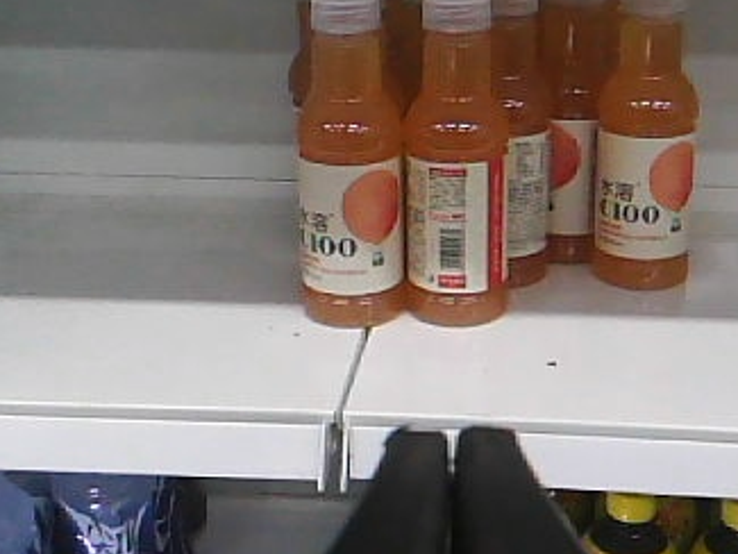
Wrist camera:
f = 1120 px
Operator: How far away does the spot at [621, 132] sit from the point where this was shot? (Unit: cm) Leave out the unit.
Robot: 69.9
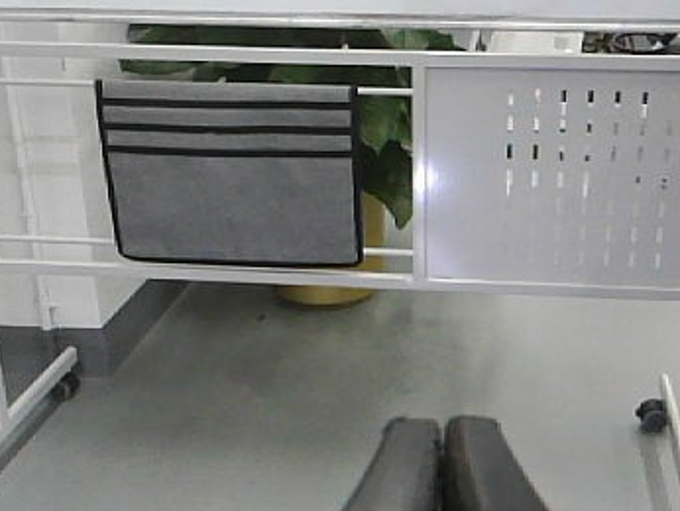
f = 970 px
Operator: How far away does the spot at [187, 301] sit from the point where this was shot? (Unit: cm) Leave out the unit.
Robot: 250.4
